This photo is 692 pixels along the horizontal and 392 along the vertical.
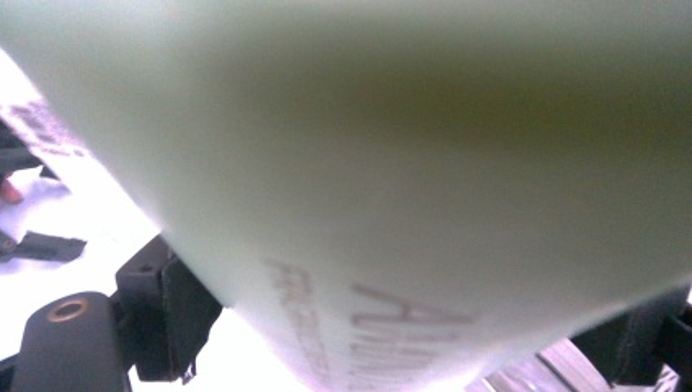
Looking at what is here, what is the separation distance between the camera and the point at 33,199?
336 mm

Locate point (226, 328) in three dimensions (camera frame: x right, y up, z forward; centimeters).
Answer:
(-9.1, -10.1, 26.9)

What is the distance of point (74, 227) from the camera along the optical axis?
1.046 feet

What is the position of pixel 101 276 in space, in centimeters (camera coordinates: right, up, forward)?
(-20.2, -6.7, 29.2)

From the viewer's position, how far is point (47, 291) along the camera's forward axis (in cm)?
28.3

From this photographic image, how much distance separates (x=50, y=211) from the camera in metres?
0.33

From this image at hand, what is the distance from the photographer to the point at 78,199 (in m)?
0.34

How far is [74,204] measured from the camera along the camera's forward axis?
334 mm

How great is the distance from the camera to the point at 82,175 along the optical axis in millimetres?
334

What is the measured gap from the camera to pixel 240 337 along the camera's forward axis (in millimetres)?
265

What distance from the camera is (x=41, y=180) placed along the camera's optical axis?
352mm
